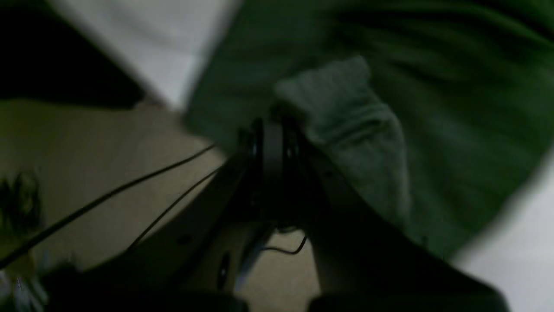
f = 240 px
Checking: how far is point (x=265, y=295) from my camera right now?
Around 108 cm.
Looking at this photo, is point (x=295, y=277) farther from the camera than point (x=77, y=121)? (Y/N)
N
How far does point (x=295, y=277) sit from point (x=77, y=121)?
Around 133 cm.
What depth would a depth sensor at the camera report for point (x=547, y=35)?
Around 12 cm.
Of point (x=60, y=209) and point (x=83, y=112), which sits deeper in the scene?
The farther one is point (x=60, y=209).
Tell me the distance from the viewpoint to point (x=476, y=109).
About 14 cm.
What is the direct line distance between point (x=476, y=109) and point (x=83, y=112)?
Roughly 154 cm in a straight line.
